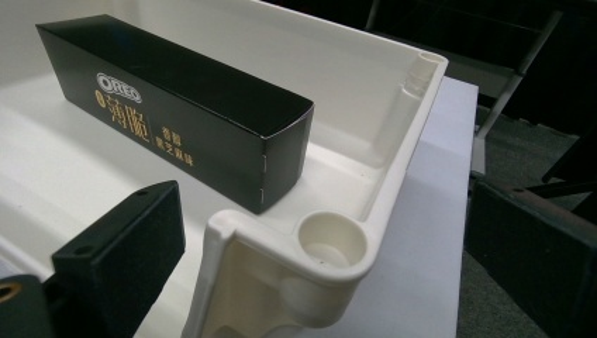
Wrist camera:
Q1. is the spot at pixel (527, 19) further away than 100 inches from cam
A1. no

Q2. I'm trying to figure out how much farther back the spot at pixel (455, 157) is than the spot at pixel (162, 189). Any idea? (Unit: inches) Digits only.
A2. 7.3

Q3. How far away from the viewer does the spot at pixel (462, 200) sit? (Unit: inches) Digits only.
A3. 8.7

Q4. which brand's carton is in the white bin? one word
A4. Oreo

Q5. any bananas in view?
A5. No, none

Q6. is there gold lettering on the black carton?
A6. Yes, there is

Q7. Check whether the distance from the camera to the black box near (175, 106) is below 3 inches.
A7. no

